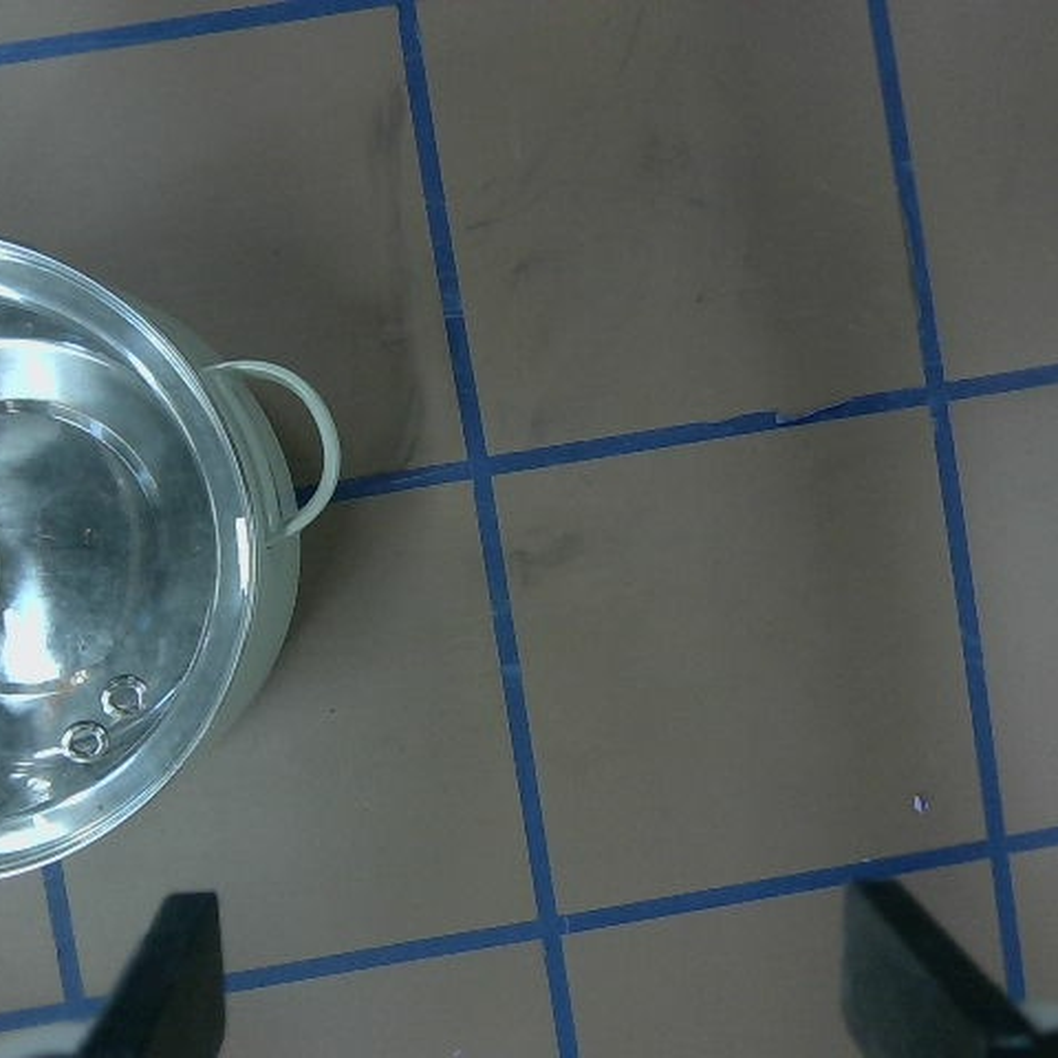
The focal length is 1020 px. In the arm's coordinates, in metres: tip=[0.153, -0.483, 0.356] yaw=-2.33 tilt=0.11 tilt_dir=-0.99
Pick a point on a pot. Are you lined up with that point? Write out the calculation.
Pot: pixel (18, 523)
Spot straight below the gripper: (458, 655)
Gap right in the picture: about -0.187 m
Gap up in the picture: about 0.068 m
Picture right, in the arm's axes = (cos(yaw), sin(yaw)) = (cos(-2.33), sin(-2.33)) = (-0.688, -0.725)
Picture up, in the arm's axes = (-sin(yaw), cos(yaw)) = (0.725, -0.688)
Move = gap right * picture right + gap up * picture up = -0.187 * (-0.688, -0.725) + 0.068 * (0.725, -0.688) = (0.178, 0.089) m
Target = tip + move = (0.153, -0.483) + (0.178, 0.089) = (0.331, -0.394) m
Length of the move = sqrt(0.178^2 + 0.089^2) = 0.199 m
Lined up (within 0.02 m)? 0.199 >= 0.02, so no
